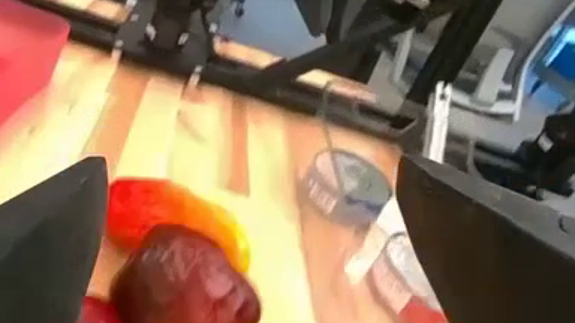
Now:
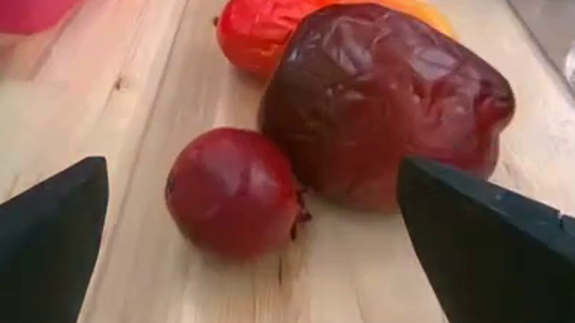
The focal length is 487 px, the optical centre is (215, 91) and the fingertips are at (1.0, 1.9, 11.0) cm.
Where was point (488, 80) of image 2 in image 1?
[248, 300]
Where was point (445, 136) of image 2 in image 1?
out of view
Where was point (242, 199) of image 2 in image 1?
out of view
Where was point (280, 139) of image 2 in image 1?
[122, 307]
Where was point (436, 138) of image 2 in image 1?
out of view
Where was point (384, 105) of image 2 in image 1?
[186, 306]
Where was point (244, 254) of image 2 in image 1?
out of view
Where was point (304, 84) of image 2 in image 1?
[145, 279]
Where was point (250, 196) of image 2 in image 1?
out of view
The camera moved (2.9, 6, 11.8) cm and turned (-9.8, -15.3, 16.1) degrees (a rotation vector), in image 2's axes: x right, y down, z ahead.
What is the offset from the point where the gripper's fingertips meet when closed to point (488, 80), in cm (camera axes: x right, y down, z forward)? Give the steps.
Same point in image 1: (248, 300)
Lens distortion: small
Corrected for the turn = (248, 300) rotated by (9.8, 15.3, -16.1) degrees = (425, 183)
Disparity in y = 183 - 80 = 103 px
Pixels from centre = 183 - 91 = 92 px
Depth = (focal length * move down - pixels from centre * move ahead) / disparity = (487 * 6 - 92 * 11.8) / 103 = (2922 - 1085.6) / 103 = 1836.4 / 103 = 17.8 cm
Right of the camera = (x - centre x) * depth / focal length = (488 - 215) * 17.8 / 487 = 10.0 cm
Down from the camera = (y - centre y) * depth / focal length = (80 - 91) * 17.8 / 487 = -0.4 cm
From the fingertips = (right, down, depth) - fingertips = (10.0, -0.4, 17.8) - (1.0, 1.9, 11.0) = (9.0, -2.3, 6.8) cm
Between the fingers? no
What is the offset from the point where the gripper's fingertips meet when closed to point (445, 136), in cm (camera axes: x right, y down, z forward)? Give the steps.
Same point in image 1: out of view, so can't triangulate
Estimated depth: about 16.2 cm
Right of the camera = (x - centre x) * depth / focal length = (445 - 215) * 16.2 / 487 = 7.7 cm
Down from the camera = (y - centre y) * depth / focal length = (136 - 91) * 16.2 / 487 = 1.5 cm
From the fingertips = (right, down, depth) - fingertips = (7.7, 1.5, 16.2) - (1.0, 1.9, 11.0) = (6.7, -0.4, 5.2) cm
Between the fingers? no
